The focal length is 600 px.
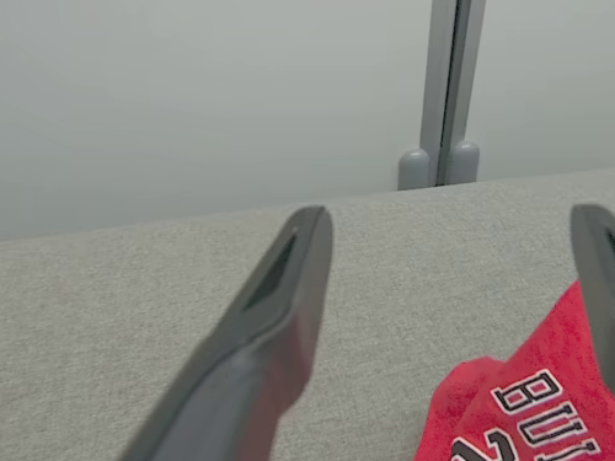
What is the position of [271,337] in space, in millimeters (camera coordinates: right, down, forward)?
(-4, 13, 80)

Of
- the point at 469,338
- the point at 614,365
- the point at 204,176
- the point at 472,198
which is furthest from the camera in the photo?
the point at 204,176

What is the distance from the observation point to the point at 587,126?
2.516 feet

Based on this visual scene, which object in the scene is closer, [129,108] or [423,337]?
[423,337]

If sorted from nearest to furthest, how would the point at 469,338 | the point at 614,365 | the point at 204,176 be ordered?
the point at 614,365, the point at 469,338, the point at 204,176

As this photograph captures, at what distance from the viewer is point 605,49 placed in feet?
2.29

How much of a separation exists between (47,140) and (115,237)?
11.34 inches

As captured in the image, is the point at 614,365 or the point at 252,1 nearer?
the point at 614,365

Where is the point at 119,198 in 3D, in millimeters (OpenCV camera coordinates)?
(-196, -37, 717)

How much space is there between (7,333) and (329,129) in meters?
0.42

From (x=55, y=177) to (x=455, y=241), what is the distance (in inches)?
18.16

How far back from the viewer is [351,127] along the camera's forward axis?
70.7cm

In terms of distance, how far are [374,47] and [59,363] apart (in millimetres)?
453

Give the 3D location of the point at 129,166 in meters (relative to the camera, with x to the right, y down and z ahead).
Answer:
(-0.182, -0.070, 0.695)

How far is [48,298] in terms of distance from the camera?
380 millimetres

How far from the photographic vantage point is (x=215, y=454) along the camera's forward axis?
7.0 cm

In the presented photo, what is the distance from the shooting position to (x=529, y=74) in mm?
707

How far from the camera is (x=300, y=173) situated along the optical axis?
735 millimetres

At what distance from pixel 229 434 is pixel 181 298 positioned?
303 millimetres

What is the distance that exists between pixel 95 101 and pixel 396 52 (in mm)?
308

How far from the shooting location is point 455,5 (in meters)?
0.64

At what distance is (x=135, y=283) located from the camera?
38.2 cm
